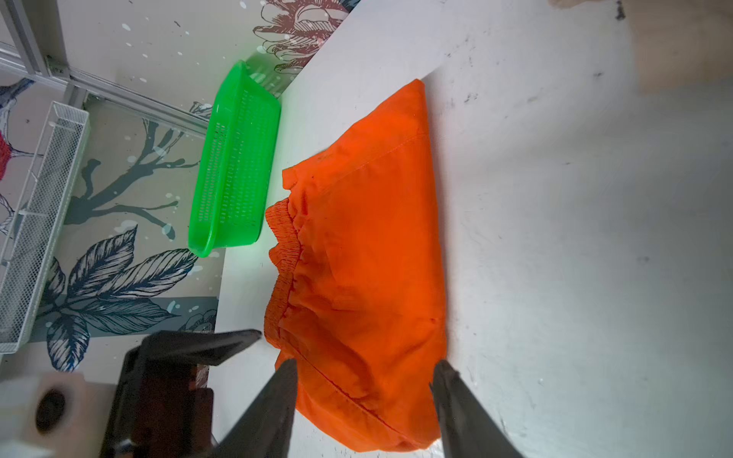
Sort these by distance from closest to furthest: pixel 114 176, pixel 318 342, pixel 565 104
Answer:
pixel 565 104
pixel 318 342
pixel 114 176

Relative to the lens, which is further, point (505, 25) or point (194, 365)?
point (194, 365)

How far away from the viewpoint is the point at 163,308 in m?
0.668

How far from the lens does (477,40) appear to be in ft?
0.743

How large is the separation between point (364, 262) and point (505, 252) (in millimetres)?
134

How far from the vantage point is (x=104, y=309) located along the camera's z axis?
1.961 feet

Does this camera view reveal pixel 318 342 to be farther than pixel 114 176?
No

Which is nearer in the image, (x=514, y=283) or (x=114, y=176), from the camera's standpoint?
(x=514, y=283)

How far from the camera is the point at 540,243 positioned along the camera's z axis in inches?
6.59

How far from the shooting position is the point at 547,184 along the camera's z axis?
0.555ft

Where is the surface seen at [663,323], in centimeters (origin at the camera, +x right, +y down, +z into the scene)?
(14.4, 4.5, 12.4)

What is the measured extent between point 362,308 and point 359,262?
45 mm

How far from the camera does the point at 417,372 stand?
7.87 inches

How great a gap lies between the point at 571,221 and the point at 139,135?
3.027ft

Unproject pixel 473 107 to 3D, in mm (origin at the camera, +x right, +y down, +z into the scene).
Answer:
(92, -94, 219)

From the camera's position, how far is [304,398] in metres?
0.259

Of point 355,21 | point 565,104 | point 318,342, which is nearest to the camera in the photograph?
point 565,104

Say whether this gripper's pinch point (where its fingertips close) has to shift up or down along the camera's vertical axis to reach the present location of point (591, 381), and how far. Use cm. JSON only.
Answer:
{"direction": "down", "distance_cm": 2.9}

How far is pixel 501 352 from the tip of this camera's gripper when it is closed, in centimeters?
12.7

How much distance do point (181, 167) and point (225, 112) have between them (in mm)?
216

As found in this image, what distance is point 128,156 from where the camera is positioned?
2.174 feet

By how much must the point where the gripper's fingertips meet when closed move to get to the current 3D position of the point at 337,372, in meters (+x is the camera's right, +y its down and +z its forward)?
(-0.026, 0.084, 0.156)

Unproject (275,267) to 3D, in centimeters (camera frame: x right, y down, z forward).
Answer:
(-16.2, 7.1, 46.2)

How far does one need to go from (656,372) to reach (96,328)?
0.898 metres

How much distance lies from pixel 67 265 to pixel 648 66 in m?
0.939

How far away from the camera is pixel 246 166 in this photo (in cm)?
50.3

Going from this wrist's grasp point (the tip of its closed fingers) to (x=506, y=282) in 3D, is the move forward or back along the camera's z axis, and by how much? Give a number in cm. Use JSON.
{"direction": "forward", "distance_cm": 8.5}
